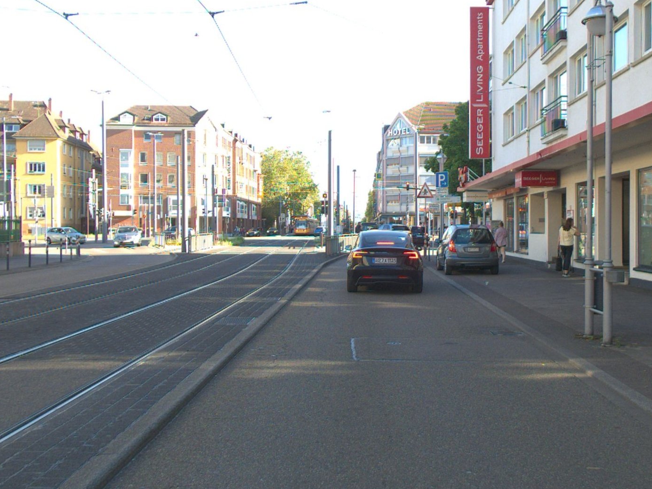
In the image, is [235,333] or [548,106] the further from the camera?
[548,106]

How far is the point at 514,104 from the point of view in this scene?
1335 inches

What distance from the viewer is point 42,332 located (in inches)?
425

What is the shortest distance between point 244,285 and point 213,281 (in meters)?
1.77

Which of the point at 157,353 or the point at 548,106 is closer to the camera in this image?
the point at 157,353

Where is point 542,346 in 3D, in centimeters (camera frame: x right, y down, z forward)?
(290, 130, 1008)

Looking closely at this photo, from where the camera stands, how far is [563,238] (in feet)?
74.8

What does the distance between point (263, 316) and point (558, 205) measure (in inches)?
699

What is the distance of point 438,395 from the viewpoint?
702 cm

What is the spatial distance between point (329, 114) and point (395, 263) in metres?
14.6

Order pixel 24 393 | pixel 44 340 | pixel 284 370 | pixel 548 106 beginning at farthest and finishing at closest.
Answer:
1. pixel 548 106
2. pixel 44 340
3. pixel 284 370
4. pixel 24 393

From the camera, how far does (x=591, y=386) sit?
7.43 metres

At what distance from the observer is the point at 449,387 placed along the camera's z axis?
738cm

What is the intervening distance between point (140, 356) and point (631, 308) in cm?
919

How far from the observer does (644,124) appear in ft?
48.5

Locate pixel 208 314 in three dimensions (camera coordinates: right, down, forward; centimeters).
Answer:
(-196, 112, 1296)

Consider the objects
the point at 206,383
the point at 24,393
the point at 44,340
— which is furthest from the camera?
the point at 44,340

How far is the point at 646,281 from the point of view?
17963mm

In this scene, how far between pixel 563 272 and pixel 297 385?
1702 centimetres

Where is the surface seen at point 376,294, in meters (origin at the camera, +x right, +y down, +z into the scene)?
(1.17, 1.11, 17.72)

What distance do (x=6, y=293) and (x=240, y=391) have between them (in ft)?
44.9

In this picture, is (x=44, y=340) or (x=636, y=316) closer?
(x=44, y=340)

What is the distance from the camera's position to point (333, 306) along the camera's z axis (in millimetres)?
15068
